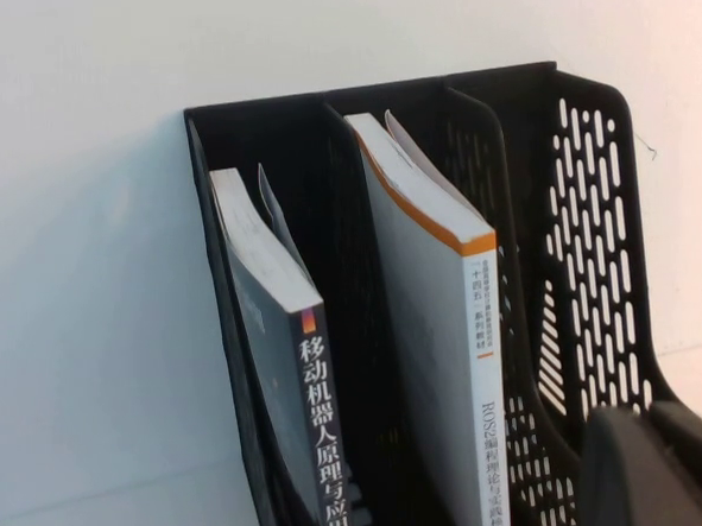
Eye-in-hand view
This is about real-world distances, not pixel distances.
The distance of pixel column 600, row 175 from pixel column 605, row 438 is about 40.9 cm.
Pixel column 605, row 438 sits 10.0 cm from the camera.
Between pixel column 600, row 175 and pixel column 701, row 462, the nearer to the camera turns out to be pixel column 701, row 462.
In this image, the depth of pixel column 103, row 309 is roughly 48.0 cm.
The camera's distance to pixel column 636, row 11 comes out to 51.8 cm.
